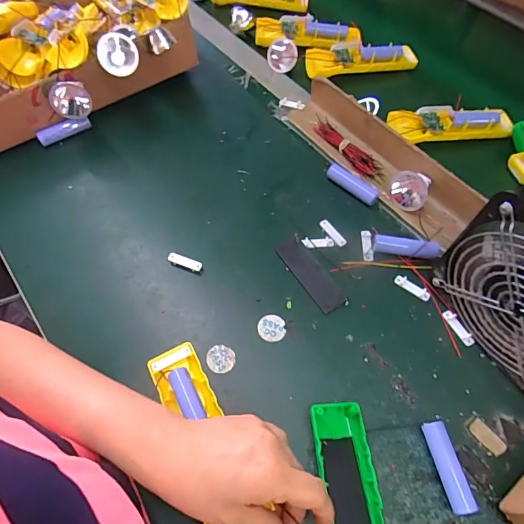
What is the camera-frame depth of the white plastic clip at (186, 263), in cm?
41.5
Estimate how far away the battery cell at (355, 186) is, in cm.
46.2
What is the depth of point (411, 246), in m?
0.408
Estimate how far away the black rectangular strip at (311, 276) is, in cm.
41.0
